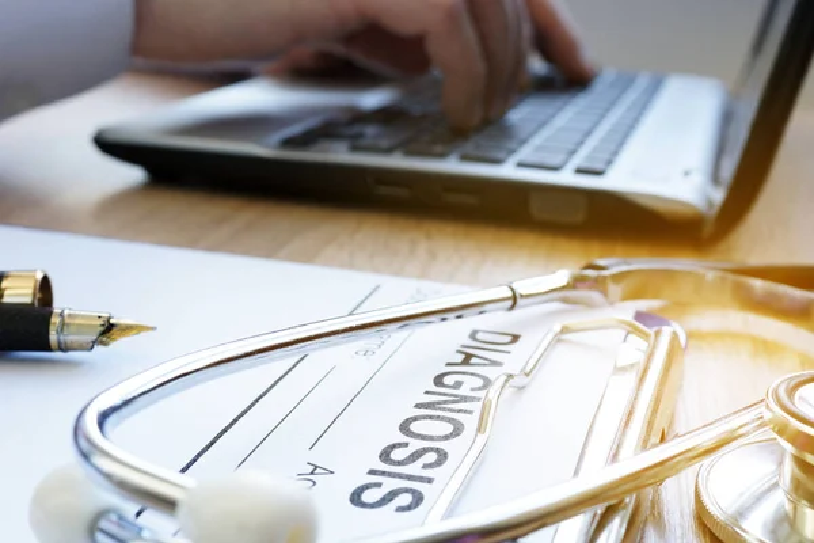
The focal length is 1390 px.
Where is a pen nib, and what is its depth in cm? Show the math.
Pixel: (121, 331)
Endpoints: (97, 341), (153, 326)
Size in pixels = √((153 − 97)² + (341 − 326)²) = 58 px
Real size ≈ 1.6 cm
Distance = focal length × real size ÷ size in pixels = 1390 × 1.6 ÷ 58 = 38.3 cm
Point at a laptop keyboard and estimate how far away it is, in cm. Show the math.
Pixel: (502, 135)
Endpoints: (280, 143), (641, 116)
Size in pixels = √((641 − 280)² + (143 − 116)²) = 362 px
Real size ≈ 14.4 cm
Distance = focal length × real size ÷ size in pixels = 1390 × 14.4 ÷ 362 = 55.3 cm
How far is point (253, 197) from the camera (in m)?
0.526
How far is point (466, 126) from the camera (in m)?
0.557
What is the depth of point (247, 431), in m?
0.352
